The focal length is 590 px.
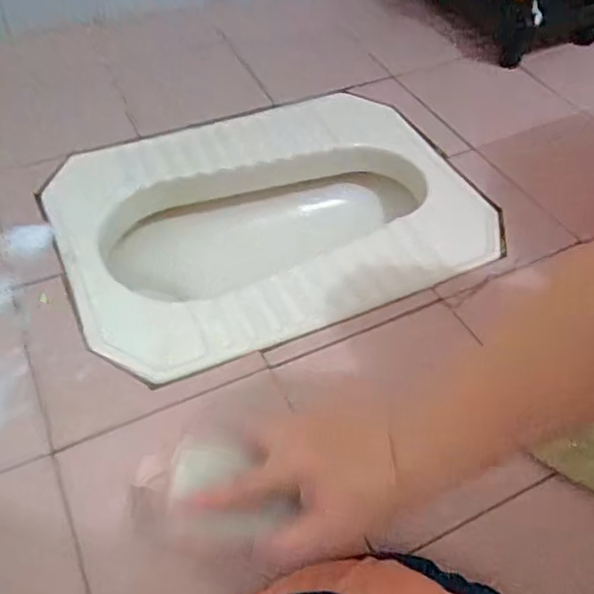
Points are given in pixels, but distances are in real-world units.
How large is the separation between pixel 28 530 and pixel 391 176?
597 mm

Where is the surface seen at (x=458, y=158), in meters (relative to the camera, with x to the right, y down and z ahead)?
(0.209, -0.179, 0.766)

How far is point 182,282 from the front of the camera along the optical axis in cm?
78.4

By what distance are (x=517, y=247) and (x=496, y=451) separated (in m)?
0.27

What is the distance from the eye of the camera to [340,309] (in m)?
0.61

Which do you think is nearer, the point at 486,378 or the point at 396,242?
the point at 486,378

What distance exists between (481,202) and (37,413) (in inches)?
21.43

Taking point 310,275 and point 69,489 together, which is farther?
point 310,275

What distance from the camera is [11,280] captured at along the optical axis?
0.61 meters

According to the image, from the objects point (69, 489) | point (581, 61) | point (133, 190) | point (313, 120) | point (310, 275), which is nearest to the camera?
point (69, 489)

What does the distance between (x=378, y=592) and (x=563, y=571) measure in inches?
6.33

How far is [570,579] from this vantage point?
462mm

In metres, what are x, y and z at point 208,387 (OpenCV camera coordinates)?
(-0.081, 0.084, 0.544)

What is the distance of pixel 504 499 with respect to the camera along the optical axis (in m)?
0.48

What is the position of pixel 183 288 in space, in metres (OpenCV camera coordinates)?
(-0.151, -0.012, 0.789)

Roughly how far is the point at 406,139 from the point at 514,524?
511 mm

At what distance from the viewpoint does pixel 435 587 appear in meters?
0.42

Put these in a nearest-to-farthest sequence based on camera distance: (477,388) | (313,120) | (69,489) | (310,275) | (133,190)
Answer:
(69,489) < (477,388) < (310,275) < (133,190) < (313,120)

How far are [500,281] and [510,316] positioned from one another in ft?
0.15

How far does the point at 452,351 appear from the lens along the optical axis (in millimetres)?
581

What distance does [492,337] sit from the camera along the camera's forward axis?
1.946ft

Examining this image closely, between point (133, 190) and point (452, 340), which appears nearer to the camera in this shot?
point (452, 340)

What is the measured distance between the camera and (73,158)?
710 millimetres
